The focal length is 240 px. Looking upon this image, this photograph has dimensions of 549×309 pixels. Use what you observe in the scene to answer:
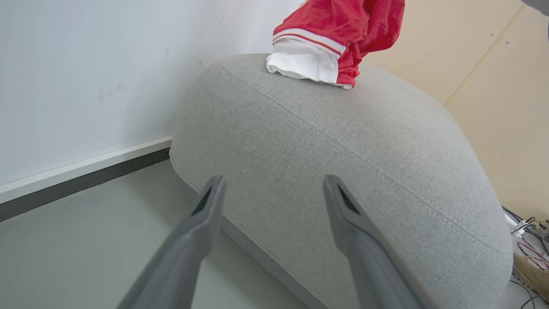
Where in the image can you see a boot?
(547,280)

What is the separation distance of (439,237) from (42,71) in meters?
0.554

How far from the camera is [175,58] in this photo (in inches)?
18.75

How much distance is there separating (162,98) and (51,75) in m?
0.203

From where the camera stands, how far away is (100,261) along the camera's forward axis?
1.225 feet

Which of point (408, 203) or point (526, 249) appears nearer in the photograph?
point (408, 203)

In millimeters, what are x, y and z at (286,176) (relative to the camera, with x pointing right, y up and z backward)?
(16, -31, -334)

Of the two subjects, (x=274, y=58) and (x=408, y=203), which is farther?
(x=274, y=58)

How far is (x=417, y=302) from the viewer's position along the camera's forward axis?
0.053 metres

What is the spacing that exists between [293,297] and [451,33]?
126.1 cm

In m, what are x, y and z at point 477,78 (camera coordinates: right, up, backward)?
(0.902, 0.338, -1.062)

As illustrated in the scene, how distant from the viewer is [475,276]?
0.273 m

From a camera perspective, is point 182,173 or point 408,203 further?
point 182,173

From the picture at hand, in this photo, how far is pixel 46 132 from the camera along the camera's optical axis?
1.155ft

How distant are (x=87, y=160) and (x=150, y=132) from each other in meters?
0.137

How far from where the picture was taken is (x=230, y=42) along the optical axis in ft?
1.906

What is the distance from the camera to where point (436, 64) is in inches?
44.42

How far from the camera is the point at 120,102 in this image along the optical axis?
43.3cm

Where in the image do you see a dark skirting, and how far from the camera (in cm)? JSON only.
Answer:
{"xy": [54, 194], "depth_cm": 41.2}
